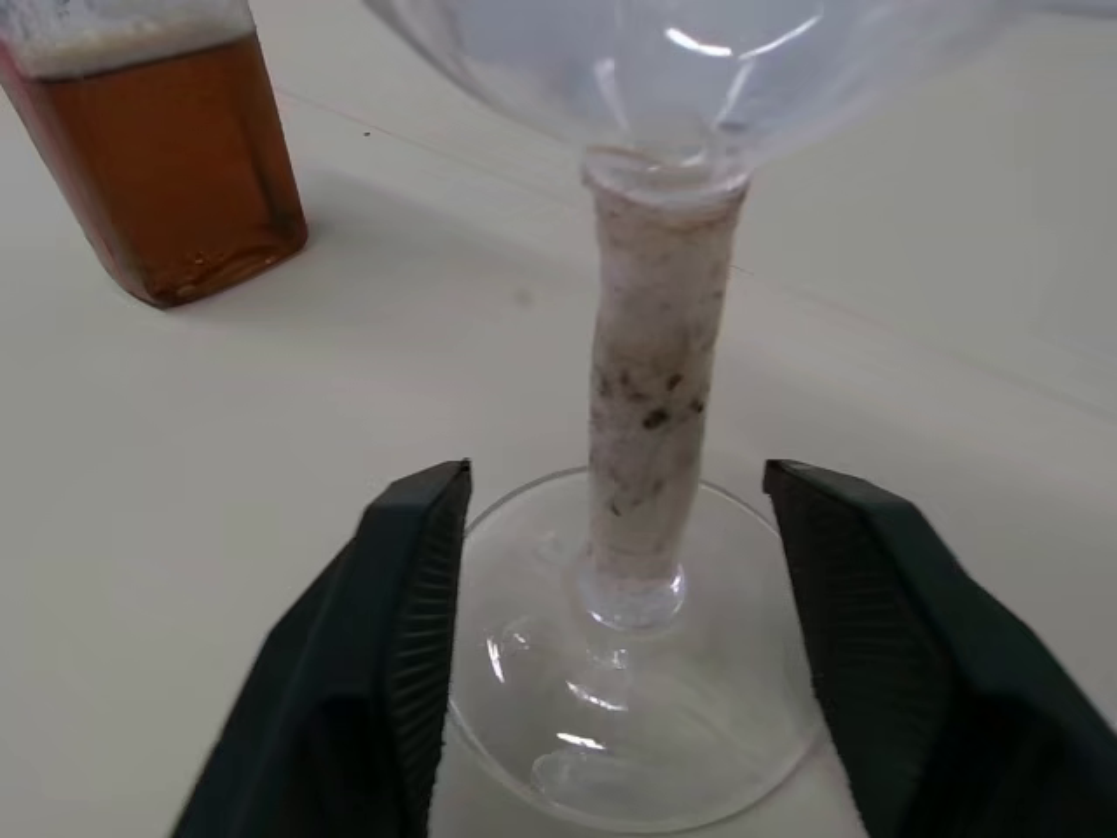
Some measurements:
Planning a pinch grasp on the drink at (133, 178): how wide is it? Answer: 5.8 centimetres
